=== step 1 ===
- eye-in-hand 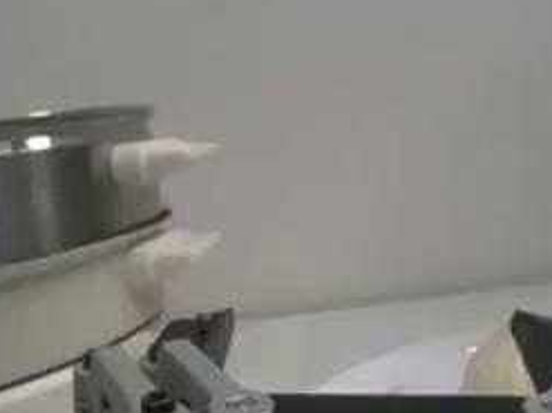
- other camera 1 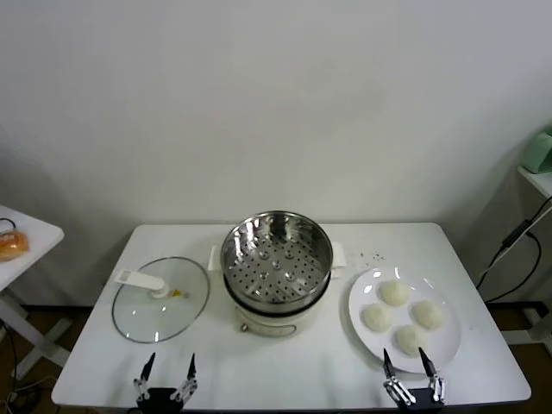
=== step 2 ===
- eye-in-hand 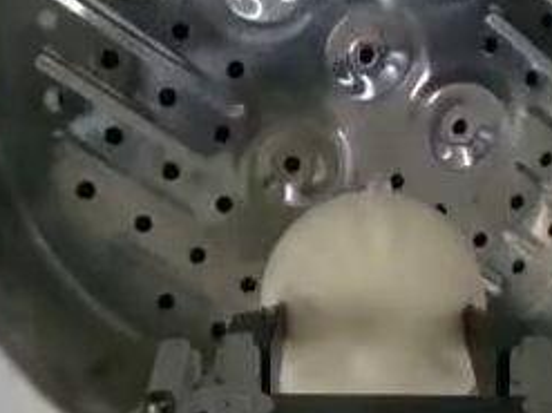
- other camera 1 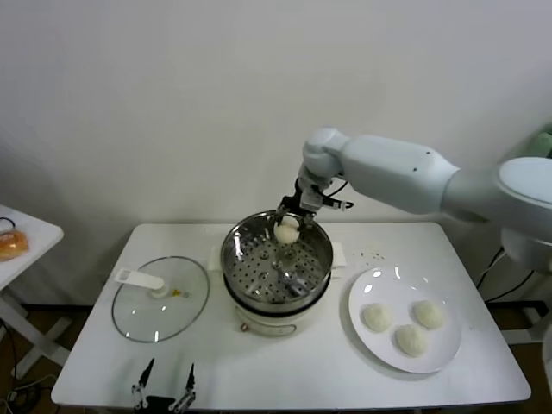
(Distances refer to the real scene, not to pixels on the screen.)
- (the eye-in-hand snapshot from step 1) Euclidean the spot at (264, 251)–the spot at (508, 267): 25 cm
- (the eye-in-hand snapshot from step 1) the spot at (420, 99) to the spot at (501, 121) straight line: 8 cm
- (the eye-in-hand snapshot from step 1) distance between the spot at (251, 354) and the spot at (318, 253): 13 cm
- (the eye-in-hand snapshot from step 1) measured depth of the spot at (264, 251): 75 cm
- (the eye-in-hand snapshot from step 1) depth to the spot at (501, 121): 70 cm
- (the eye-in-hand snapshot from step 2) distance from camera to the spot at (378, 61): 28 cm
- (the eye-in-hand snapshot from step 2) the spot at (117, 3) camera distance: 26 cm
